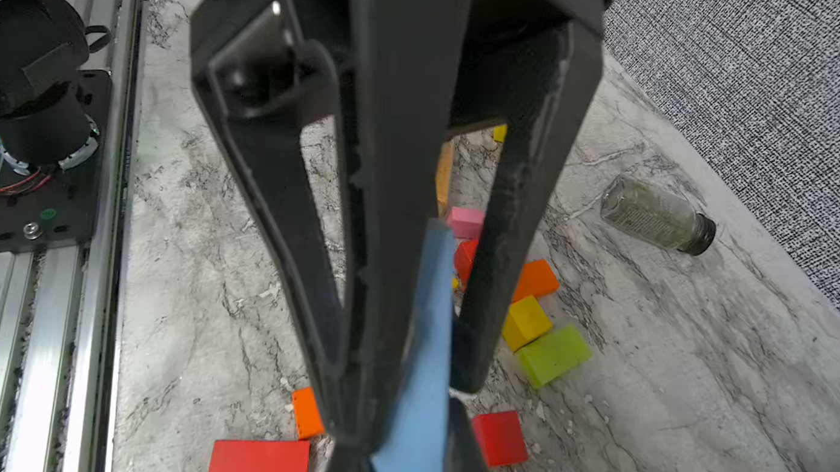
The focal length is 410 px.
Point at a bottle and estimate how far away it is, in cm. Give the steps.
Pixel: (658, 216)
Edge pixels: (647, 242), (668, 192)
Span in pixels = √((668 - 647)² + (242 - 192)²) = 54 px
Real span ≈ 5.7 cm
Distance = focal length · real span / span in pixels = 410 · 5.7 / 54 = 43.3 cm
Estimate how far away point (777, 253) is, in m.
0.50
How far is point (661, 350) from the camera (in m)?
0.39
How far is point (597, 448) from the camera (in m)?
0.32
